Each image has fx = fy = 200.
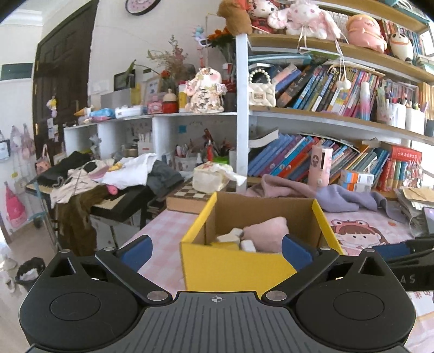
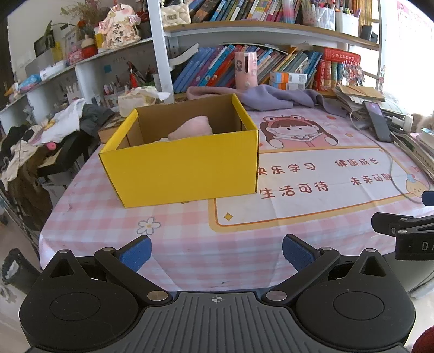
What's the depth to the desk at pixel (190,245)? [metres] about 0.278 m
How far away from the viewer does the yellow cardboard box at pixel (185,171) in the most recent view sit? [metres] about 0.297 m
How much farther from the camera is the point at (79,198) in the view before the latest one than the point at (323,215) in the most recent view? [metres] 0.332 m
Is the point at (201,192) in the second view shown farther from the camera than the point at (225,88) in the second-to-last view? nope
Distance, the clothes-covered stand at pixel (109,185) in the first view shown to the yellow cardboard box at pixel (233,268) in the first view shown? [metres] about 0.624 m
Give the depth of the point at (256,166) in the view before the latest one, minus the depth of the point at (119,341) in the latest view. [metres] 0.782 m
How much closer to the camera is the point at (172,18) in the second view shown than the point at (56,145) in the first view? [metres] 0.942 m
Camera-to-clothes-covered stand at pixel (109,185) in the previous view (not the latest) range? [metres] about 0.695 m
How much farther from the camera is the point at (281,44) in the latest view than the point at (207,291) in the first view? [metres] 0.441 m
